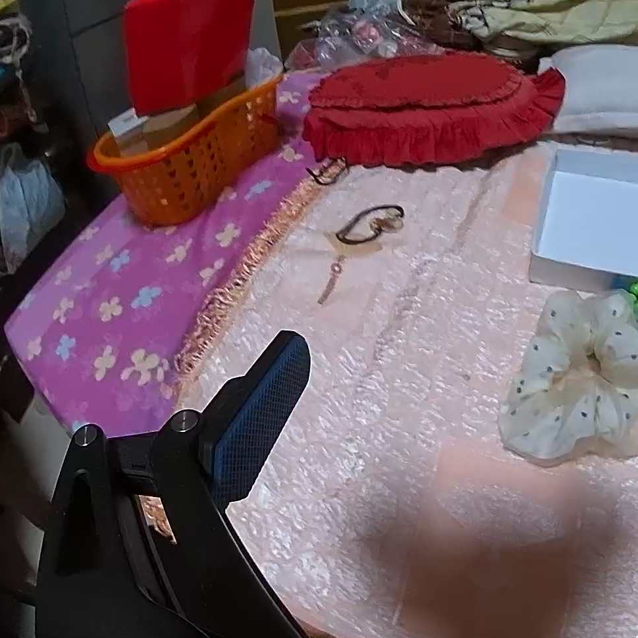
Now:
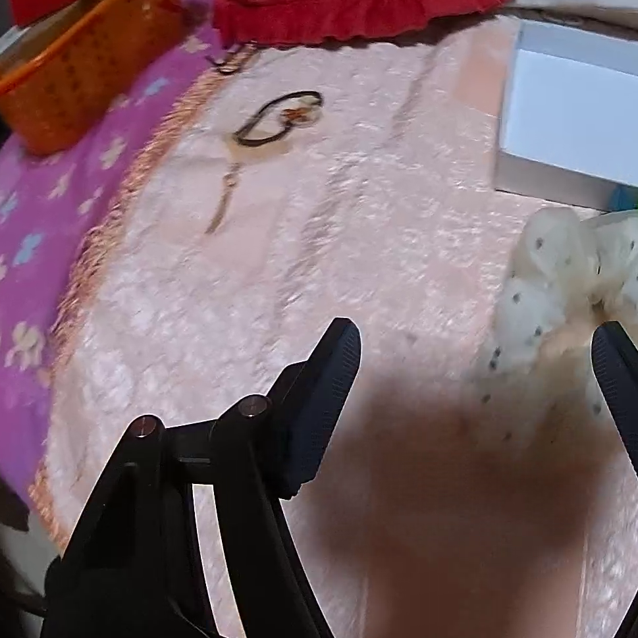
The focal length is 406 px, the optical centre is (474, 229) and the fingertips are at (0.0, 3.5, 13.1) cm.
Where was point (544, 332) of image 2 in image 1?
[554, 370]
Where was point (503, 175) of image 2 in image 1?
[536, 271]
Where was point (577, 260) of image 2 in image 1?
[577, 325]
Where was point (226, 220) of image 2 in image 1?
[333, 295]
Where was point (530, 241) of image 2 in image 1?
[547, 313]
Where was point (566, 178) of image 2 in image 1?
[581, 273]
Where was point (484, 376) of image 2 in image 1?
[513, 399]
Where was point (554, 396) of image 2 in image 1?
[559, 411]
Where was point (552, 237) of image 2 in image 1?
[561, 309]
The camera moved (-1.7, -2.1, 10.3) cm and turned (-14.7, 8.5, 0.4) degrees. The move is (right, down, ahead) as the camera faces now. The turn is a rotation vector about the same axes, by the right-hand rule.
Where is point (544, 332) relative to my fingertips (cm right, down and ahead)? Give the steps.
In image 1: (554, 370)
Lens distortion: too large to triangulate
Depth by eye ~ 17.6 cm
Right of the camera ~ 3.2 cm
Down from the camera ~ 4.6 cm
Offset = (right, down, depth) - fingertips = (3.2, 4.6, 17.6) - (0.0, 3.5, 13.1) = (3.2, 1.1, 4.5) cm
Between the fingers? no
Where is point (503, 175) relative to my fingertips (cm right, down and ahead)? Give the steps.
In image 1: (536, 271)
Lens distortion: small
With the camera's turn undone = (536, 271) rotated by (14.7, -8.5, -0.4) degrees = (475, 166)
Shift in x = 475 - 503 = -28 px
Pixels from centre = 475 - 474 = 1 px
Depth = (focal length * move right - pixels from centre * move ahead) / shift = (406 * (-1.7) - 1 * 10.3) / (-28) = (-690.2 - 10.3) / (-28) = -700.5 / (-28) = 25.0 cm
Right of the camera = (x - centre x) * depth / focal length = (503 - 474) * 25.0 / 406 = 1.8 cm
Down from the camera = (y - centre y) * depth / focal length = (175 - 229) * 25.0 / 406 = -3.3 cm
Offset = (right, down, depth) - fingertips = (1.8, -3.3, 25.0) - (0.0, 3.5, 13.1) = (1.8, -6.8, 11.9) cm
Between the fingers? no
